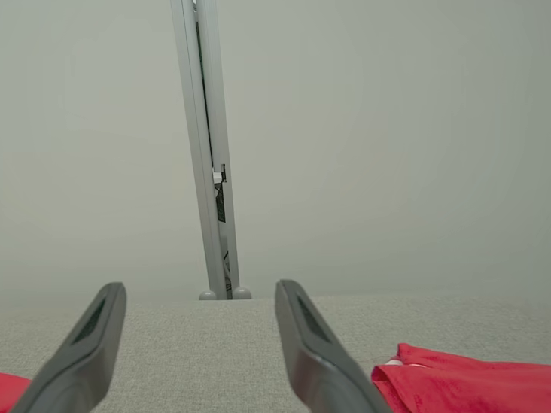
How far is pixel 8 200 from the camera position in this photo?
695mm

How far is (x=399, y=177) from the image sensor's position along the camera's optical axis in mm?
724

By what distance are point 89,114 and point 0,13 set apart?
23.4 centimetres

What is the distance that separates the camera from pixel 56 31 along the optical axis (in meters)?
0.645

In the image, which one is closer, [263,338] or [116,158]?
[263,338]

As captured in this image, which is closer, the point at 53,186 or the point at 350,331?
the point at 350,331

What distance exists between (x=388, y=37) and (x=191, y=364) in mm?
602

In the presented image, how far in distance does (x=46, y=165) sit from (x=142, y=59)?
28.1 cm

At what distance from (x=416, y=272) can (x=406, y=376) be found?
52.6 centimetres

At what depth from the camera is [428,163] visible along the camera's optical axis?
28.40 inches

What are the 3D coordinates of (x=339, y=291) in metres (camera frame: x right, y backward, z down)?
(0.125, -0.757, 0.169)

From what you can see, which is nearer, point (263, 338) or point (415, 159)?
point (263, 338)

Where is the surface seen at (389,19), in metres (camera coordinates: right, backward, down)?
(0.174, -0.680, -0.293)

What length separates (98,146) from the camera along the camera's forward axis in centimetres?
69.2

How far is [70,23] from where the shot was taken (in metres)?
0.644

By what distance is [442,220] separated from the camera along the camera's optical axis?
0.739 m

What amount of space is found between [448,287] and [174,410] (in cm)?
62.3

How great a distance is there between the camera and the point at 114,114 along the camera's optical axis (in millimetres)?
683

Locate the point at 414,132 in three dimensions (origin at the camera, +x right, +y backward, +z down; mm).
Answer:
(228, -711, -122)

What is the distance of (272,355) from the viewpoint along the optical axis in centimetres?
34.9

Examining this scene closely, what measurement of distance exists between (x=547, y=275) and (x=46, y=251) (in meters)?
0.981
